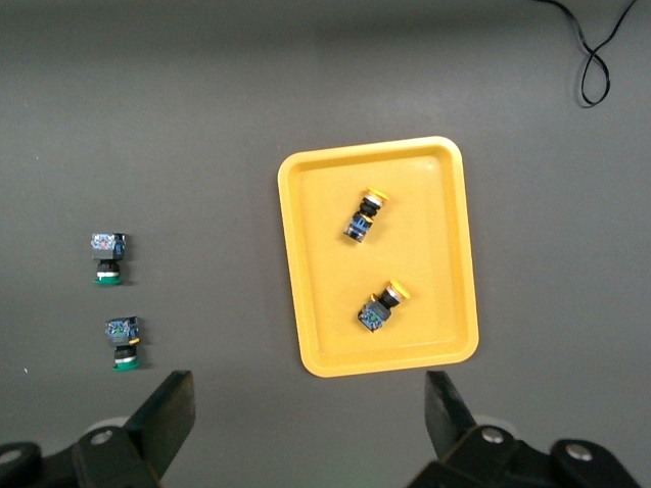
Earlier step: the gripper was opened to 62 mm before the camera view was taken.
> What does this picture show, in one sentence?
It shows a yellow tray on a grey surface with small electronic-looking parts in it and beside it, and dark gripper fingers at the bottom edge.
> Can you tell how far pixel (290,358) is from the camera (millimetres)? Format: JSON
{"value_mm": 622}
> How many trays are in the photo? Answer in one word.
One
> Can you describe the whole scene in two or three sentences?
A grey surface is seen from above, with a yellow tray holding two small parts with yellow ends. Two similar parts with green ends lie to the left of the tray. A black cable is at the top right, and black gripper parts reach in from the bottom.
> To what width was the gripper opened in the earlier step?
The gripper was opened to 62 mm.
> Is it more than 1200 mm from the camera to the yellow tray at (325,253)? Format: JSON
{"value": false}
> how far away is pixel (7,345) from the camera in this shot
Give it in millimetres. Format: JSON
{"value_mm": 638}
